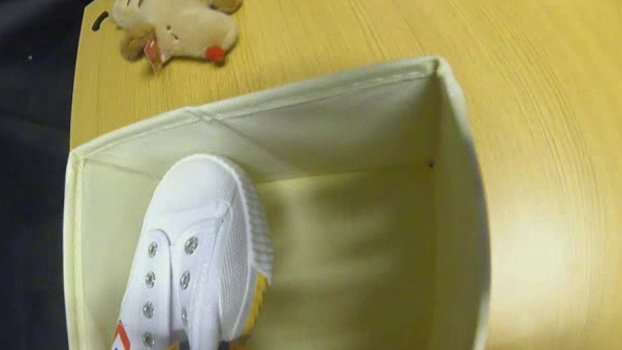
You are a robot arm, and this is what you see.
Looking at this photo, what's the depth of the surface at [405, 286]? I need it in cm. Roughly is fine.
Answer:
The depth is 25cm.
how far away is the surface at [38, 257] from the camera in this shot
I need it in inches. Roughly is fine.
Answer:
Somewhere near 25in.
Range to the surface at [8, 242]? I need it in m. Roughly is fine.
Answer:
Roughly 0.57m from the viewpoint.
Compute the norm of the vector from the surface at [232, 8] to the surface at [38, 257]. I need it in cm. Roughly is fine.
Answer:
Roughly 78cm in a straight line.
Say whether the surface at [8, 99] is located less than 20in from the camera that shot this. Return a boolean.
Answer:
False
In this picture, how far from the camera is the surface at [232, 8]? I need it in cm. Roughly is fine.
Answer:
That's 36cm.
